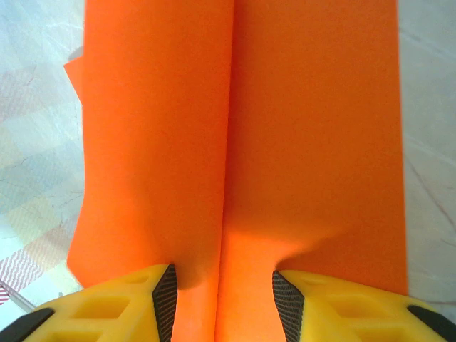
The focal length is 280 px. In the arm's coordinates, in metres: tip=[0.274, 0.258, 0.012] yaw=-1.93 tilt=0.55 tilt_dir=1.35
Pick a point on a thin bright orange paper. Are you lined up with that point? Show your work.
Thin bright orange paper: at (308, 197)
Spot straight below the gripper: (229, 277)
Error right in the picture ≈ 0.020 m
Error up in the picture ≈ 0.037 m
Picture right, in the arm's axes = (cos(yaw), sin(yaw)) = (cos(-1.93), sin(-1.93)) = (-0.352, -0.936)
Picture up, in the arm's axes = (-sin(yaw), cos(yaw)) = (0.936, -0.352)
Move = error right × picture right + error up × picture up = 0.020 × (-0.352, -0.936) + 0.037 × (0.936, -0.352) = (0.028, -0.032) m
Goal = tip + move = (0.274, 0.258) + (0.028, -0.032) = (0.302, 0.226) m
Distance to move = √(0.028² + (-0.032)²) = 0.043 m
Lined up (within 0.02 m)? 0.043 ≥ 0.02, so no
